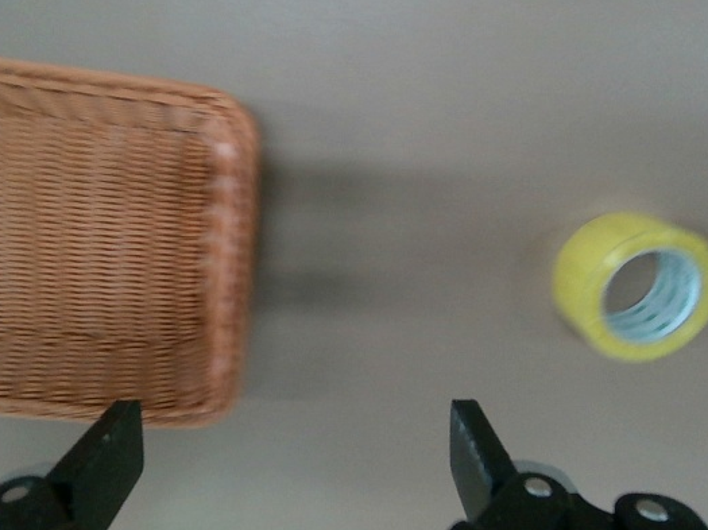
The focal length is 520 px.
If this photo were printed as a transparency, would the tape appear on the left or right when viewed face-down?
Left

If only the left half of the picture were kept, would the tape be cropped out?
Yes

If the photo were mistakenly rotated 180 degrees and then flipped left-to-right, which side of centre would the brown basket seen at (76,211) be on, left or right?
Left

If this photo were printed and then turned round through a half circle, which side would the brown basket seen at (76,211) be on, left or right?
Right

